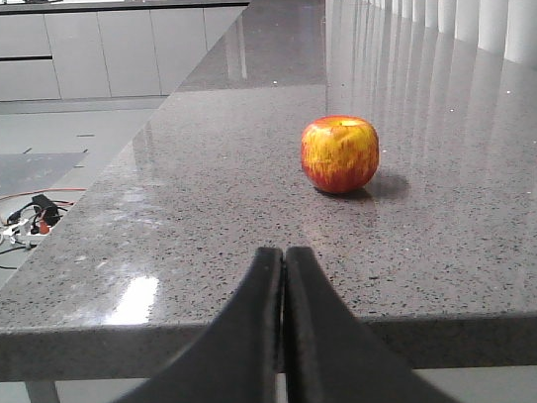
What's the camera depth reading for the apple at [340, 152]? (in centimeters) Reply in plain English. The apple at [340, 152] lies at roughly 41.9 cm from the camera.
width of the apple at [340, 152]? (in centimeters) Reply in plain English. In reality, the apple at [340, 152] is 7.0 cm wide.
